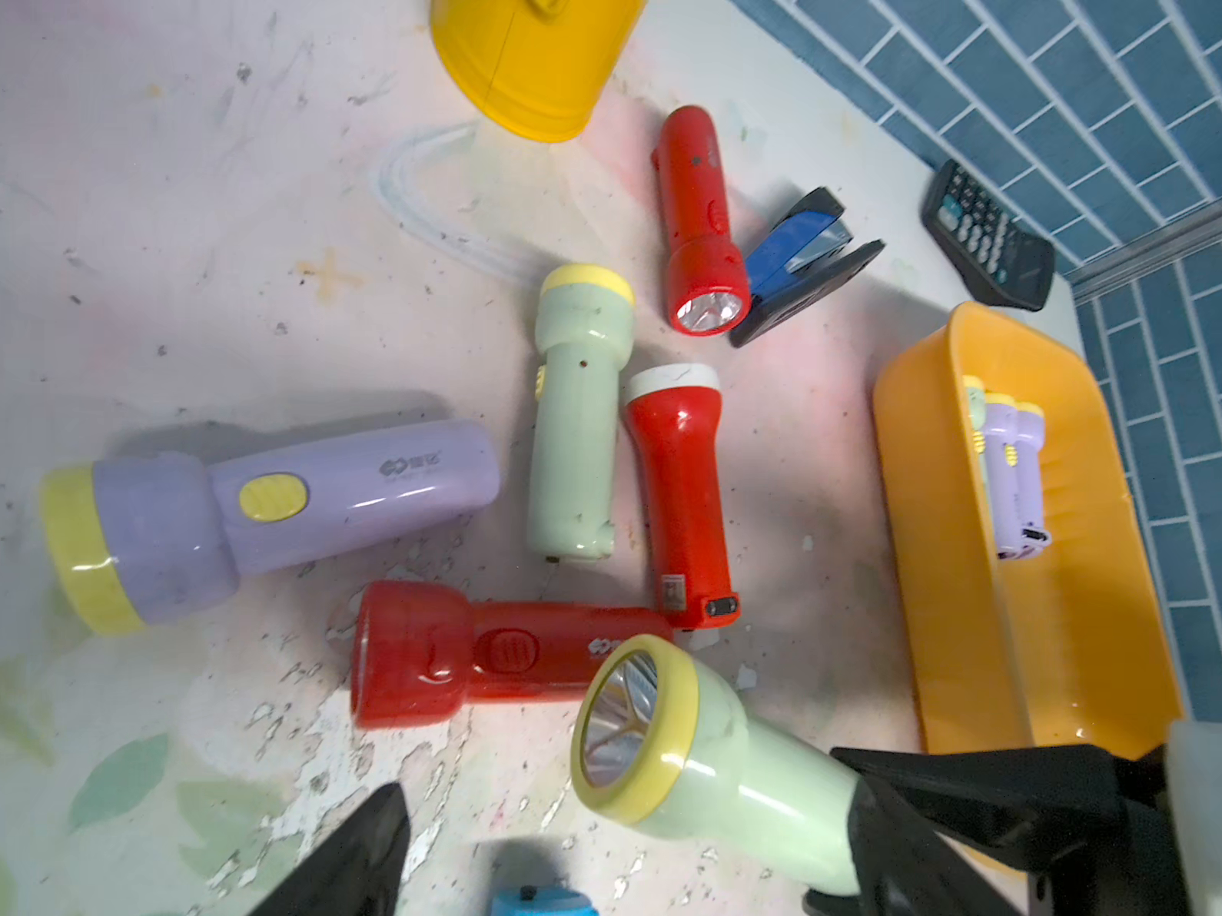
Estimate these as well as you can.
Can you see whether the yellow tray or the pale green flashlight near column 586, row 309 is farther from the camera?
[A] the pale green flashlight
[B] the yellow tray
[B] the yellow tray
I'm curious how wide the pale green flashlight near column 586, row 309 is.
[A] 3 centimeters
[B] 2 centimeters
[A] 3 centimeters
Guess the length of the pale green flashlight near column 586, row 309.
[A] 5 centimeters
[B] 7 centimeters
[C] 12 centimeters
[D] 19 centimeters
[C] 12 centimeters
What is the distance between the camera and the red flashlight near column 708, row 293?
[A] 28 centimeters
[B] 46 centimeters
[A] 28 centimeters
